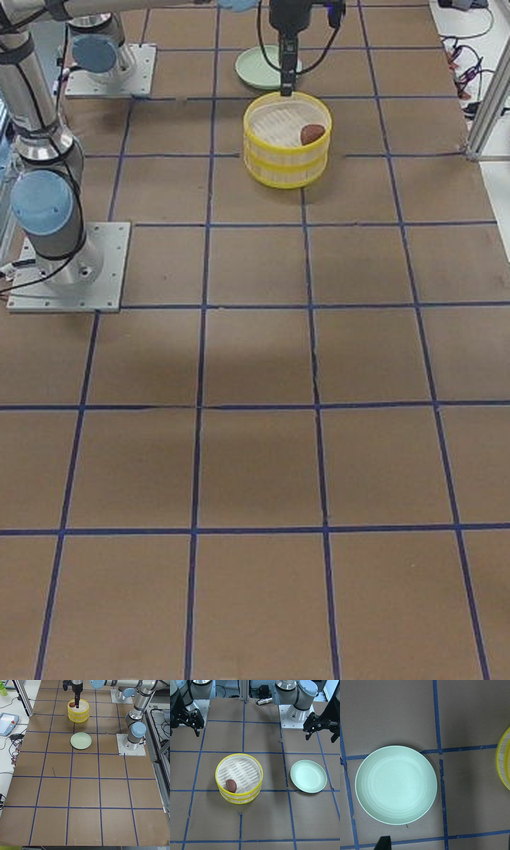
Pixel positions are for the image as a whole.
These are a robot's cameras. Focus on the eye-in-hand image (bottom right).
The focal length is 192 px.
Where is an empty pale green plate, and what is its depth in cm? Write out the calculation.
Position in the image: (396, 784)
Endpoints: (367, 756), (425, 814)
Size in pixels = sqrt((425 - 367)**2 + (814 - 756)**2) = 82 px
Actual size ~ 20.3 cm
Distance from the camera = focal length * actual size / size in pixels = 192 * 20.3 / 82 = 47.5 cm
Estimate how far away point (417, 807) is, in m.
0.503
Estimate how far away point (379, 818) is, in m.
0.490
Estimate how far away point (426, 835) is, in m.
0.525
